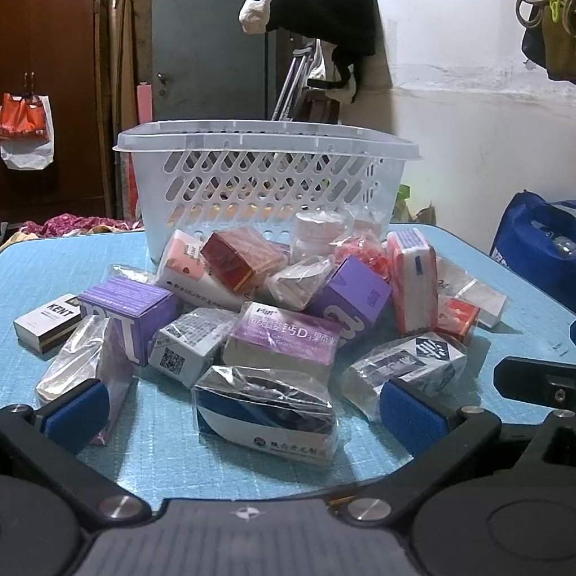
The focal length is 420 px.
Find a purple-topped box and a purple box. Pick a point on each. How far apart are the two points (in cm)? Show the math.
Purple-topped box: at (270, 335), depth: about 23.8 cm
Purple box: at (355, 295), depth: about 24.7 cm
Difference across the image: about 5.6 cm
Depth difference = 24.7 - 23.8 = 0.9 cm
Distance = sqrt(difference across the image^2 + depth difference^2) = sqrt(5.6^2 + 0.9^2) = 5.7 cm
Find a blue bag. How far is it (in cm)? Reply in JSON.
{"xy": [524, 246], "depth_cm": 63.7}
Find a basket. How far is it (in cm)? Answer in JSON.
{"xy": [204, 177], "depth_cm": 35.7}
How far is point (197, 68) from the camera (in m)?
2.44
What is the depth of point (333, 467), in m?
0.19
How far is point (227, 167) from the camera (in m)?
0.35
